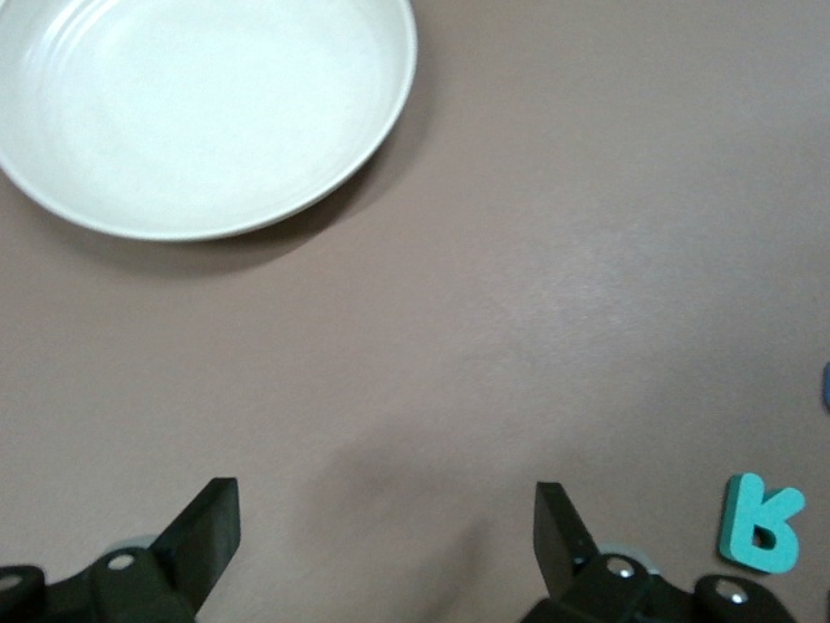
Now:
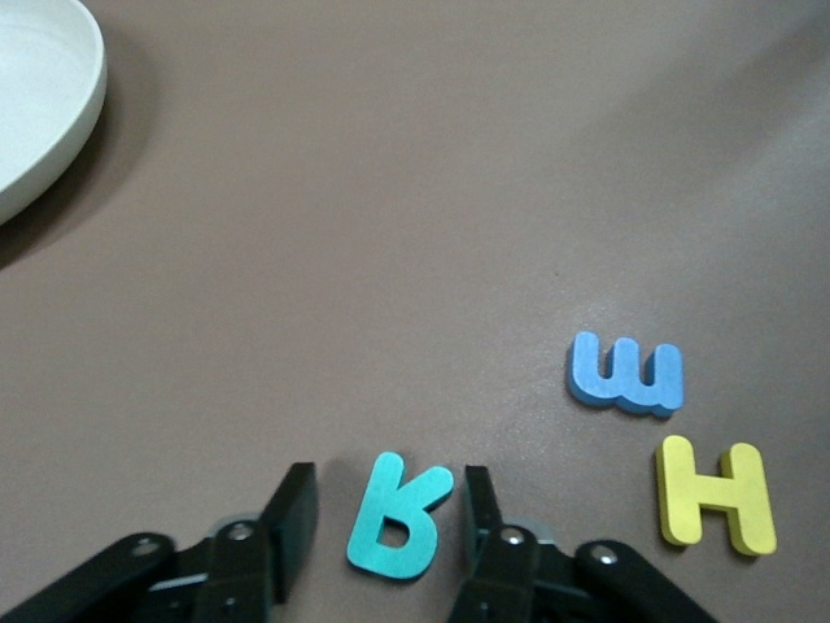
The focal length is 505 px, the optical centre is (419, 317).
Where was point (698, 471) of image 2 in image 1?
out of view
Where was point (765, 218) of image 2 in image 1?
out of view
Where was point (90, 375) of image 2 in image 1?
[427, 343]
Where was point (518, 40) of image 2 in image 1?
[774, 53]
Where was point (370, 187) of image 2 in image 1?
[647, 196]
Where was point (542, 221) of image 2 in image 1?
[796, 252]
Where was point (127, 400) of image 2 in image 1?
[463, 369]
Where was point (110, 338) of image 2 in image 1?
[438, 311]
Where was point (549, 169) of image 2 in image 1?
[802, 201]
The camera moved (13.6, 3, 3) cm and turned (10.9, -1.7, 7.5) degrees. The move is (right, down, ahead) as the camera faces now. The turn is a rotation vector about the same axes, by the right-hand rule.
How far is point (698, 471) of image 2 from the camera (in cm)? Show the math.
Same point in image 1: out of view, so can't triangulate
Estimated depth ≈ 16.0 cm
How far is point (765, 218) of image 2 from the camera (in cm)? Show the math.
Same point in image 1: out of view, so can't triangulate
Estimated depth ≈ 20.5 cm
